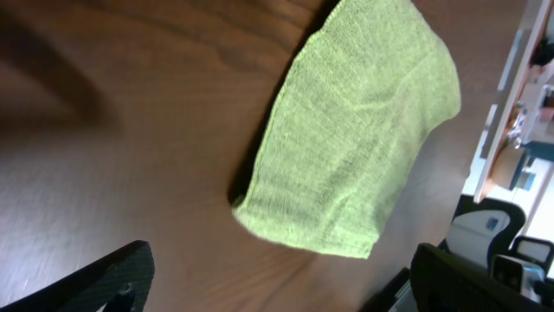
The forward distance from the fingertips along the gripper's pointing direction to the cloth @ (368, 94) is 19 centimetres.
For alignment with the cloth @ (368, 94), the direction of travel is right.
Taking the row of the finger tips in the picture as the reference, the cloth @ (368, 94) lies above it.
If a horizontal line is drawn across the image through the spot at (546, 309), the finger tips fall above it.
